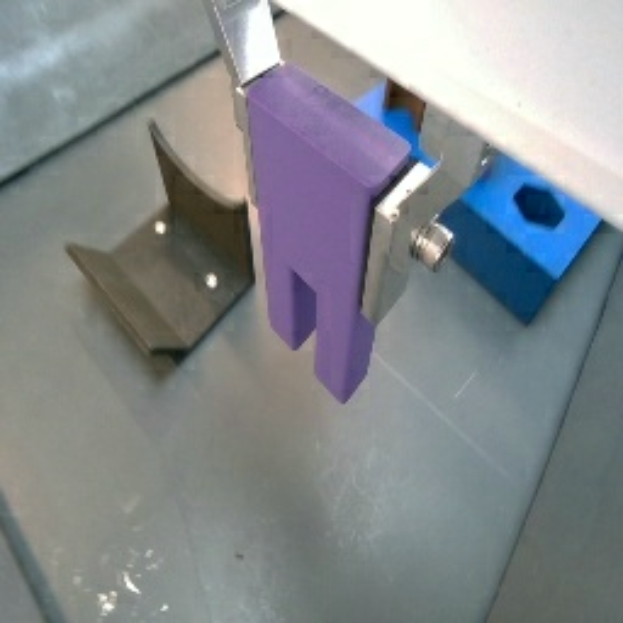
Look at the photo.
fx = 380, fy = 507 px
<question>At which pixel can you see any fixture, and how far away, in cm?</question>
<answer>(156, 264), 34.9 cm</answer>
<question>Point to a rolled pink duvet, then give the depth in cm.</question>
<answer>No rolled pink duvet in view.</answer>
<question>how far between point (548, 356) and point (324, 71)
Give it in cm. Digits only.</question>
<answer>38.3</answer>
